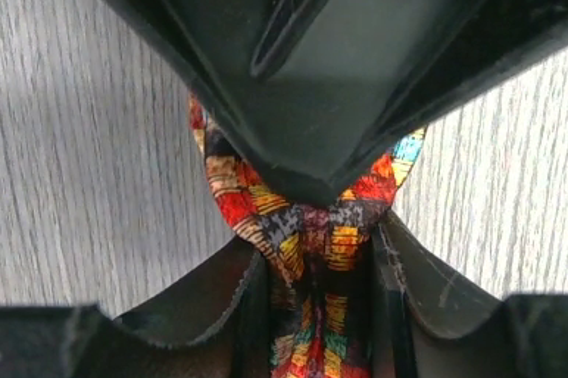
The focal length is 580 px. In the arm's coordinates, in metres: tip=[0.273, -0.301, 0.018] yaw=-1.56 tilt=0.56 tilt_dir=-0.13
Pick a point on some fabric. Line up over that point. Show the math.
Fabric: pixel (314, 249)
Going straight down, the gripper lands at: (326, 209)
Gap right in the picture ≈ -0.005 m
Gap up in the picture ≈ 0.008 m (as if seen from straight overhead; perspective puts the point's pixel below the landing spot)
Picture right, in the arm's axes = (cos(yaw), sin(yaw)) = (cos(-1.56), sin(-1.56)) = (0.011, -1.000)
Picture up, in the arm's axes = (-sin(yaw), cos(yaw)) = (1.000, 0.011)
Move = gap right · picture right + gap up · picture up = -0.005 · (0.011, -1.000) + 0.008 · (1.000, 0.011) = (0.008, 0.005) m
New position = tip + move = (0.273, -0.301) + (0.008, 0.005) = (0.281, -0.296) m
Length of the move = √(0.008² + 0.005²) = 0.009 m
Lined up before the move (within 0.02 m)? 0.009 < 0.02, so yes
